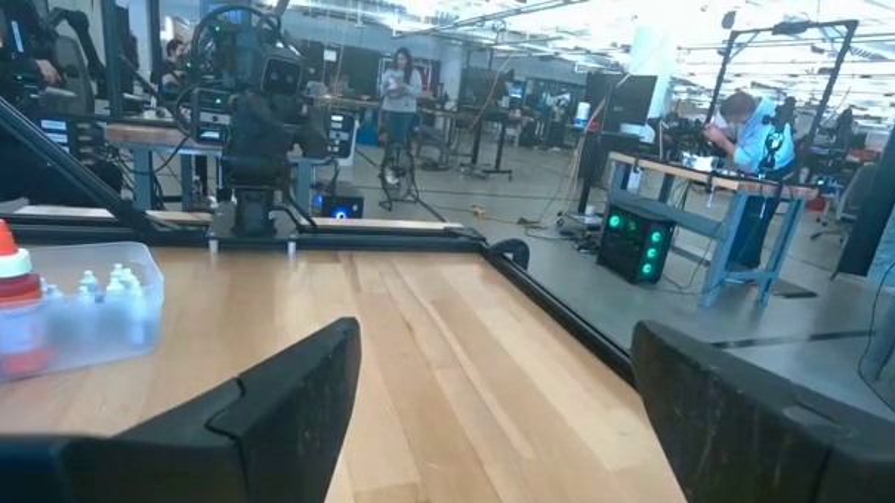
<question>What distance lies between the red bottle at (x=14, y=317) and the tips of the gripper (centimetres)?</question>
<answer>40.8 centimetres.</answer>
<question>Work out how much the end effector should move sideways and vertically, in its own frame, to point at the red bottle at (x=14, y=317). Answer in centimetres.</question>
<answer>33.0 centimetres left, 10.2 centimetres down.</answer>
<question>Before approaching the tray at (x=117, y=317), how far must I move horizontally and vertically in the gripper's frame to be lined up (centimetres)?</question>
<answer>28.4 centimetres left, 12.2 centimetres down.</answer>
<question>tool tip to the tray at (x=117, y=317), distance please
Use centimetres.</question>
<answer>Roughly 40.1 centimetres.</answer>
